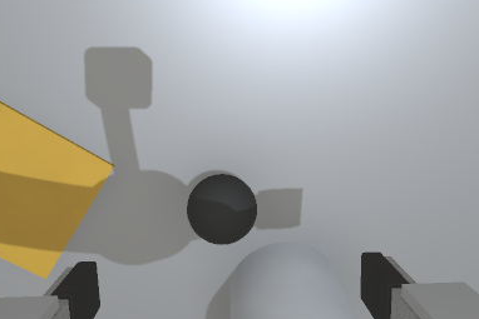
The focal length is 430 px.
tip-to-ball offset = 0.1 inches left / 0.3 inches up / 2.9 inches forward.
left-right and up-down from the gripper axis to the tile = 5.5 inches left / 0.7 inches up.
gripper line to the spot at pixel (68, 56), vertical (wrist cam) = 3.6 inches up.
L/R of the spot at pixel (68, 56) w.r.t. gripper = Left.
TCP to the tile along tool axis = 4.3 inches.
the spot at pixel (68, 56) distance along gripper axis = 3.8 inches.
